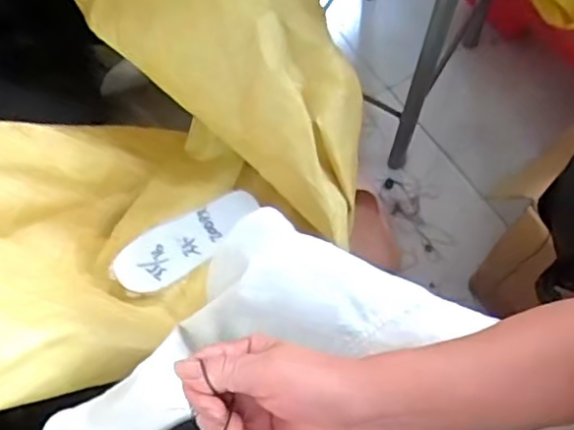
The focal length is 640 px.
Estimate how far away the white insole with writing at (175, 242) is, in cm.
80.6
